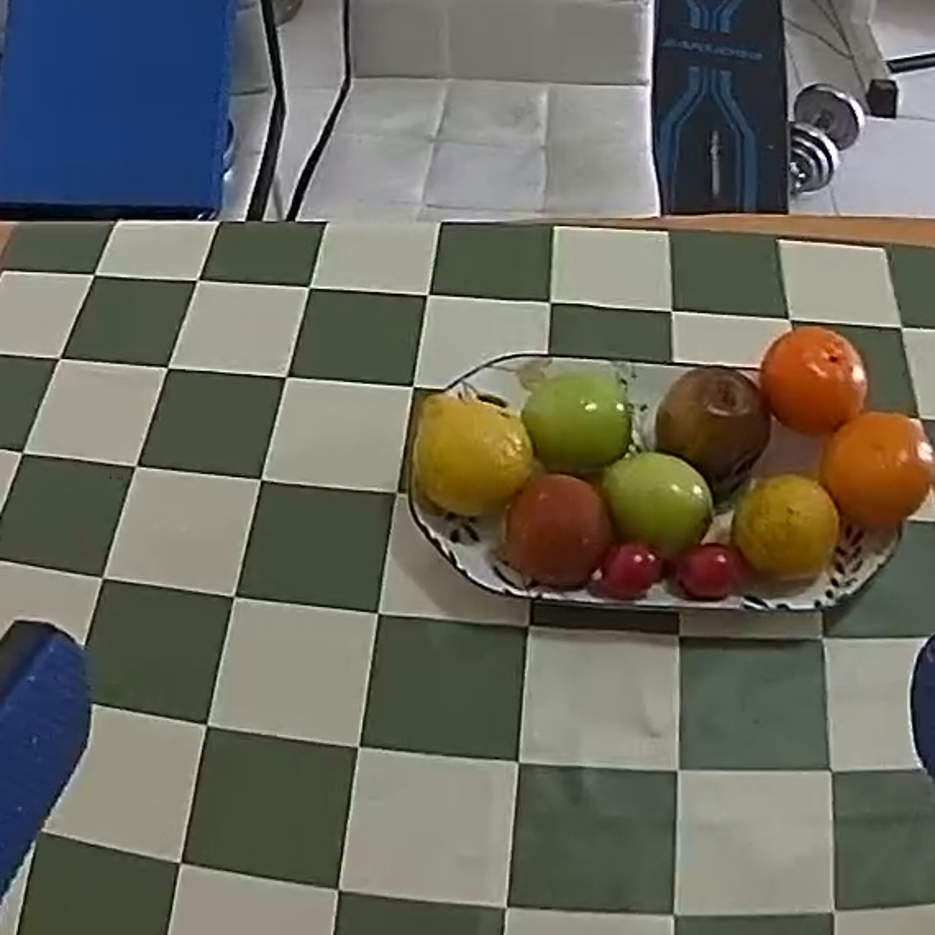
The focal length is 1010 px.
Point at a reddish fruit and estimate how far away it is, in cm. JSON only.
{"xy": [558, 527], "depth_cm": 48.9}
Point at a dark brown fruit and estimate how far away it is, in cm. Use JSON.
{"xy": [714, 420], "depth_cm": 52.4}
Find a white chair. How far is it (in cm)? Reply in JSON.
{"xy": [488, 7], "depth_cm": 123.6}
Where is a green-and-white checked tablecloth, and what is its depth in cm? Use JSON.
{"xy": [456, 860], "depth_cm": 43.4}
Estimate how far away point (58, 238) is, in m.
0.698
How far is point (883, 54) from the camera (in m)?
2.125
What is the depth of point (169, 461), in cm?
57.8
